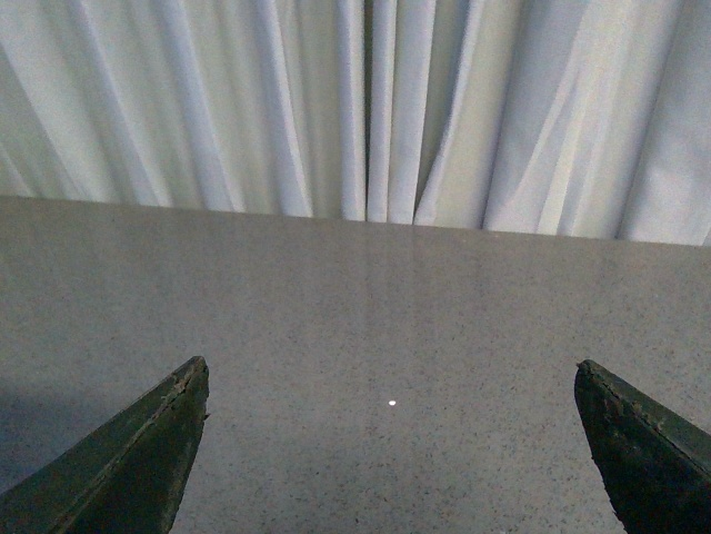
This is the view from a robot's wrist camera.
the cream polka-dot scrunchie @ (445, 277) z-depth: Cream polka-dot scrunchie not found
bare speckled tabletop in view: Yes
